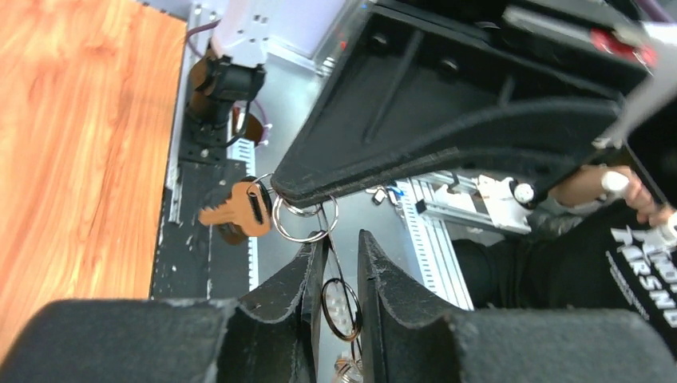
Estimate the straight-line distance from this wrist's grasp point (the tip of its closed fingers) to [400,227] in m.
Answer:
0.577

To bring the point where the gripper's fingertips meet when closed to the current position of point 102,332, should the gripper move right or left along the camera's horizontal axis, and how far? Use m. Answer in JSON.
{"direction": "left", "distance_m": 0.021}

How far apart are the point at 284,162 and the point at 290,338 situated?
87 millimetres

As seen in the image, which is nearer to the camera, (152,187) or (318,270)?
(318,270)

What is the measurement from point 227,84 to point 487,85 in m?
0.423

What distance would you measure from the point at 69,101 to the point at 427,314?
567 mm

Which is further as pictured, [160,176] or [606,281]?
[606,281]

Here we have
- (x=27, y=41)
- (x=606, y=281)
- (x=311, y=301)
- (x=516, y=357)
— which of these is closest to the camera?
(x=516, y=357)

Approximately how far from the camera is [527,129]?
0.382 feet

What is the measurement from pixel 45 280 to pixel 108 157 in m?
0.170

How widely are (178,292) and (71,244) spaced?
0.409 feet

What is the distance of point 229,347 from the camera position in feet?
0.111

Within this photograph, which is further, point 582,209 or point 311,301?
point 582,209

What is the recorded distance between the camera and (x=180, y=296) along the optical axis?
40.9 centimetres

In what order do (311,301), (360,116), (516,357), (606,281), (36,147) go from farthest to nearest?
(606,281), (36,147), (360,116), (311,301), (516,357)

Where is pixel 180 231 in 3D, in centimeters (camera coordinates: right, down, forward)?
(-21.6, 4.8, 45.1)

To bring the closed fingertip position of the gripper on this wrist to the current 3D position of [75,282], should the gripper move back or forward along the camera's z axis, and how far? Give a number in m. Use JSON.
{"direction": "forward", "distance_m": 0.212}

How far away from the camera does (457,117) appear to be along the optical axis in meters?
0.126

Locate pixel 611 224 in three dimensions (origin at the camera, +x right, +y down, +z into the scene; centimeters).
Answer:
(63.7, 7.1, 81.7)

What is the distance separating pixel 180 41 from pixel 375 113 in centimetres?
64.9

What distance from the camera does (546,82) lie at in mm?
115

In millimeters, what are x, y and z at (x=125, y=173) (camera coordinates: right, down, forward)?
(-289, -28, 451)

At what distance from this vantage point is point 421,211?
0.765 metres

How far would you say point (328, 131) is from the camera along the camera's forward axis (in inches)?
5.16

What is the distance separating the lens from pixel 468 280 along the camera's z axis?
0.874 metres

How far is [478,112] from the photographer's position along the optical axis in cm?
12.5

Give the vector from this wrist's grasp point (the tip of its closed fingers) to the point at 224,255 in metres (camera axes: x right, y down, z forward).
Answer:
(-0.161, 0.065, 0.316)
